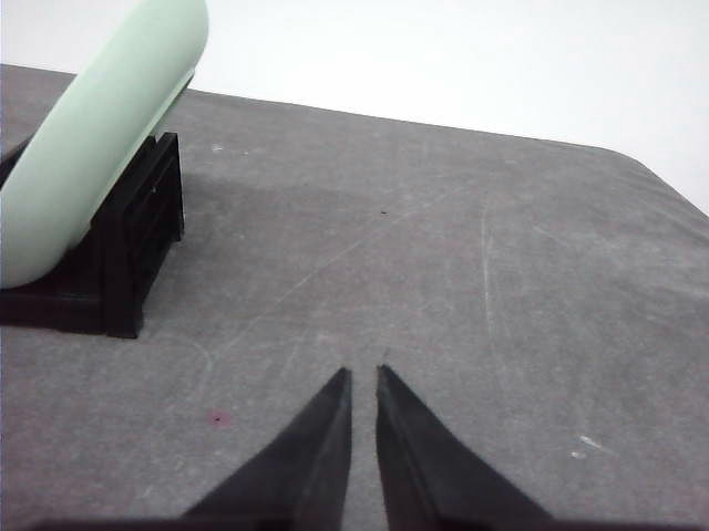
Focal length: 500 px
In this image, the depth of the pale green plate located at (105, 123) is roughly 8.0 inches.
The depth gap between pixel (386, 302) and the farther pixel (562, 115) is 14.2 inches.
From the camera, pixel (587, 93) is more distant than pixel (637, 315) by 12.2 inches.
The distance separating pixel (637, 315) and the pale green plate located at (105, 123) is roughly 14.8 inches.
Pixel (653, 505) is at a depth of 9.7 inches.
